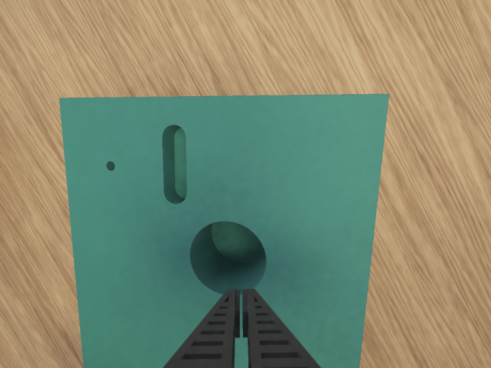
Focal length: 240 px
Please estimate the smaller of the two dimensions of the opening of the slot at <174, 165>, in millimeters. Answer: about 14 millimeters
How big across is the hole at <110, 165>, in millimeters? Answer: about 6 millimeters
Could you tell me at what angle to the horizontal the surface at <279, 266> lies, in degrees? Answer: about 0 degrees
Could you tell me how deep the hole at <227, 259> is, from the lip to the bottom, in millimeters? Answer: about 42 millimeters
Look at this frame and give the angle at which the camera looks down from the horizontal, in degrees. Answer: about 77 degrees
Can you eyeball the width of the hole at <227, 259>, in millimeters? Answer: about 46 millimeters
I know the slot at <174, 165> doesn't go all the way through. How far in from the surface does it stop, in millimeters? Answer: about 15 millimeters
